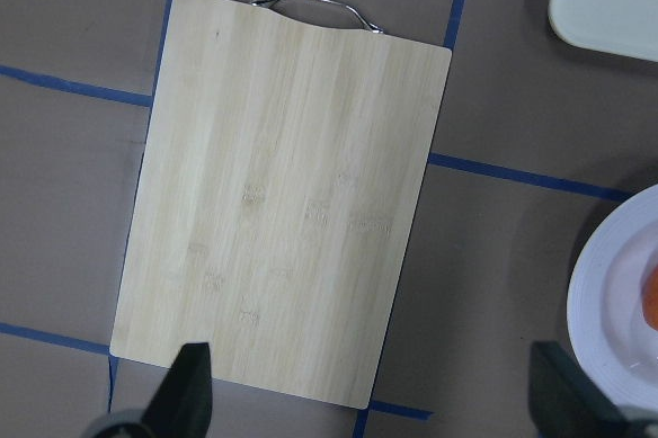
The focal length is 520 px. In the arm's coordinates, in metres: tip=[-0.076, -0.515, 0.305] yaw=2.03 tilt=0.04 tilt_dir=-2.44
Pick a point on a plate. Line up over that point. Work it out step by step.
Plate: at (633, 361)
Where the gripper would land: (345, 211)
Offset right in the picture ≈ 0.251 m
Offset up in the picture ≈ -0.137 m
Picture right, in the arm's axes = (cos(yaw), sin(yaw)) = (cos(2.03), sin(2.03)) = (-0.443, 0.896)
Picture up, in the arm's axes = (-sin(yaw), cos(yaw)) = (-0.896, -0.443)
Move = offset right × picture right + offset up × picture up = 0.251 × (-0.443, 0.896) + (-0.137) × (-0.896, -0.443) = (0.012, 0.286) m
Target = tip + move = (-0.076, -0.515) + (0.012, 0.286) = (-0.064, -0.229) m
Length of the move = √(0.012² + 0.286²) = 0.286 m
Lined up to begin with (within 0.02 m)? 0.286 ≥ 0.02, so no
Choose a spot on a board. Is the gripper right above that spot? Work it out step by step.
Board: at (291, 136)
Where the gripper would land: (345, 211)
Offset right in the picture ≈ -0.046 m
Offset up in the picture ≈ 0.066 m
Picture right, in the arm's axes = (cos(yaw), sin(yaw)) = (cos(2.03), sin(2.03)) = (-0.443, 0.896)
Picture up, in the arm's axes = (-sin(yaw), cos(yaw)) = (-0.896, -0.443)
Move = offset right × picture right + offset up × picture up = -0.046 × (-0.443, 0.896) + 0.066 × (-0.896, -0.443) = (-0.039, -0.070) m
Target = tip + move = (-0.076, -0.515) + (-0.039, -0.070) = (-0.115, -0.585) m
Length of the move = √((-0.039)² + (-0.070)²) = 0.080 m
Lined up (within 0.02 m)? 0.080 ≥ 0.02, so no
